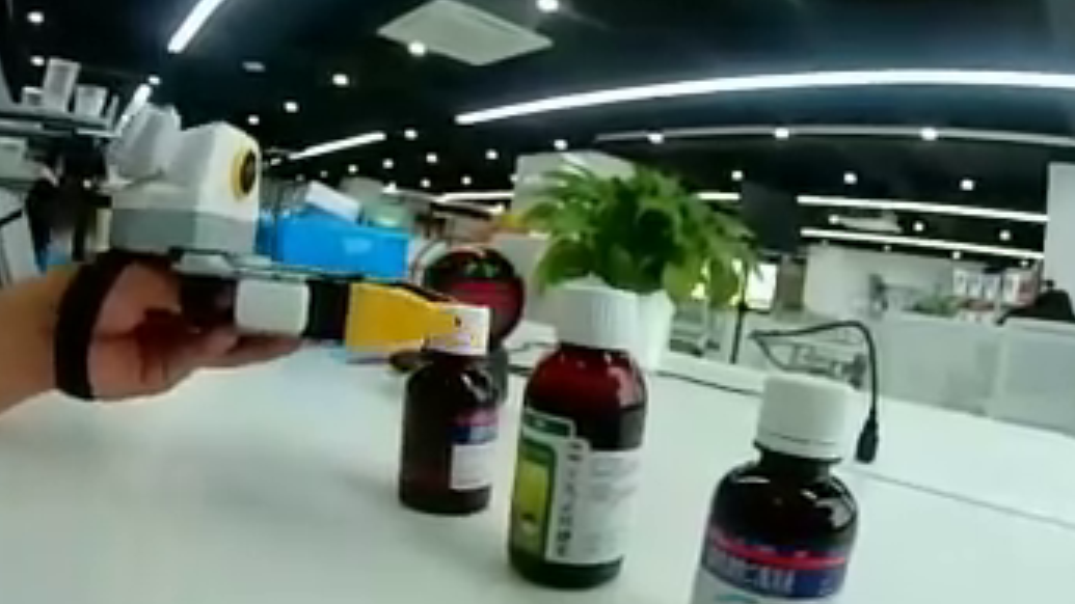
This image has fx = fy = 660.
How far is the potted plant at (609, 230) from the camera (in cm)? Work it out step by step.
Physical span ≈ 29.5 cm
Endpoints: (547, 181), (696, 298)
Apparent span = √((696 − 547)² + (298 − 181)²) = 189 px
Distance = focal length × physical span ÷ apparent span = 660 × 29.5 ÷ 189 = 103.0 cm
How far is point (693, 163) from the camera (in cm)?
529.3
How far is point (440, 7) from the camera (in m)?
3.690
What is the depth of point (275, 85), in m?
5.247
